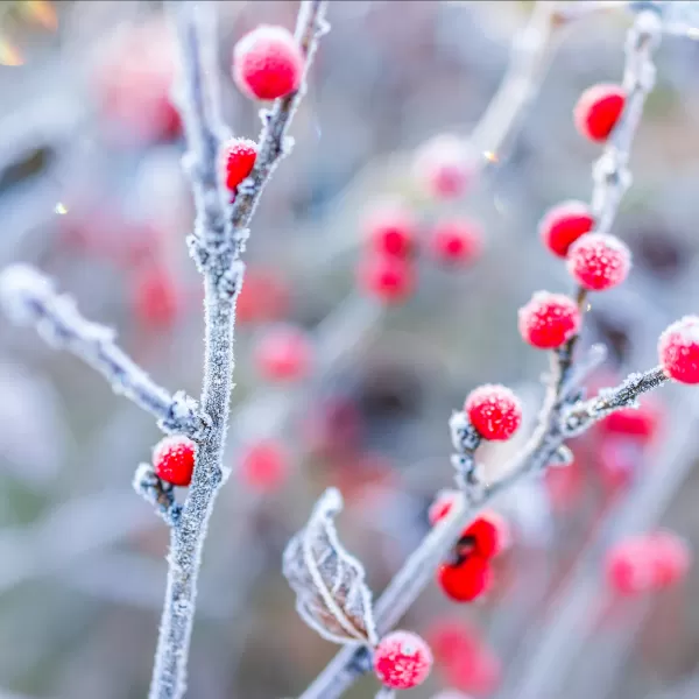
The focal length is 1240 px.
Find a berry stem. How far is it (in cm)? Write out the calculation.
Position in the image: (620, 146)
Edges: (560, 380), (651, 9)
Apparent size = √((651 - 560)² + (380 - 9)²) = 382 px
Physical size ≈ 4.3 cm
Depth = focal length × physical size / apparent size = 1240 × 4.3 / 382 = 14.0 cm
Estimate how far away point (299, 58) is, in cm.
11.1
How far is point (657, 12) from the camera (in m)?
0.140
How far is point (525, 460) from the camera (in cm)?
12.9
